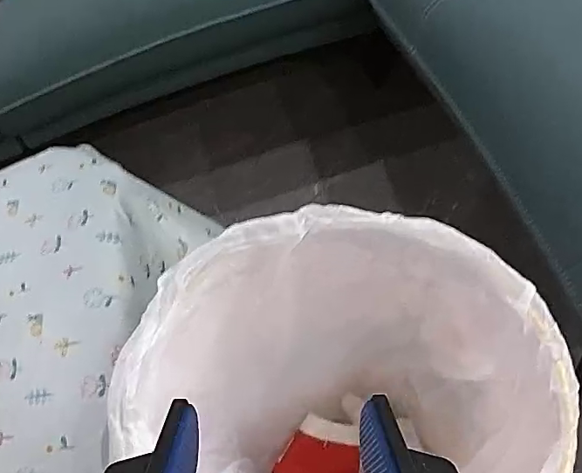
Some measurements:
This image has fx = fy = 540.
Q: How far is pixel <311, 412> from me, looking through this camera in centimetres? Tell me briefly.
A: 46.9 centimeters.
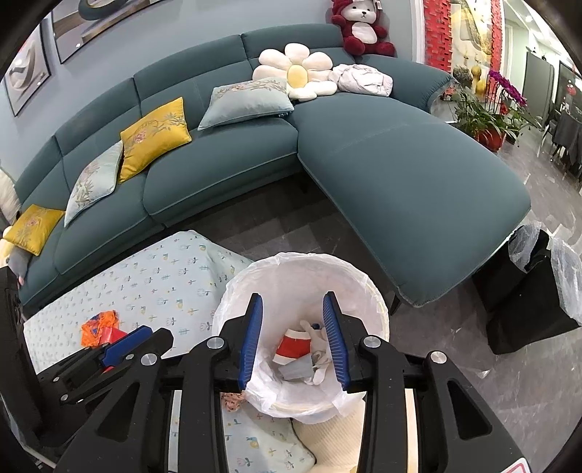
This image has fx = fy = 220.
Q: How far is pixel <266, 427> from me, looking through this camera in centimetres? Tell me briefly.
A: 25.8 centimeters.
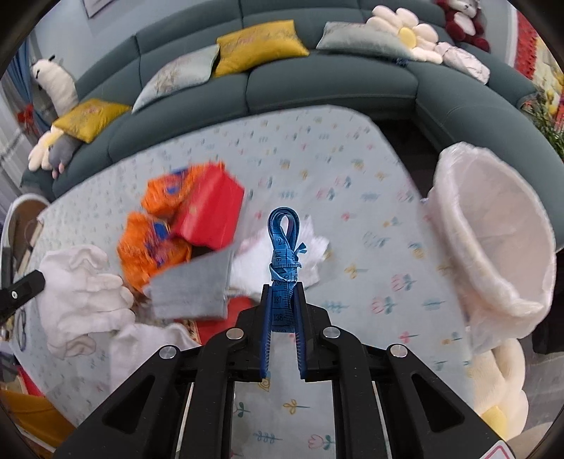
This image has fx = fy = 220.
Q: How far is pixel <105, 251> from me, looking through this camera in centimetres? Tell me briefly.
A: 26.5 centimeters.
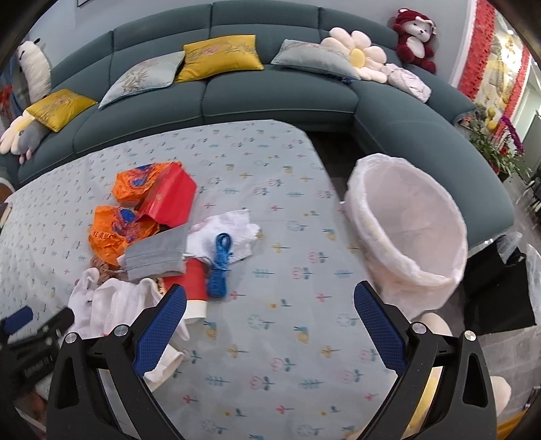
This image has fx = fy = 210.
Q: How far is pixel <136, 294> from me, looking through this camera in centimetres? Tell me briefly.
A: 16.7 centimeters.
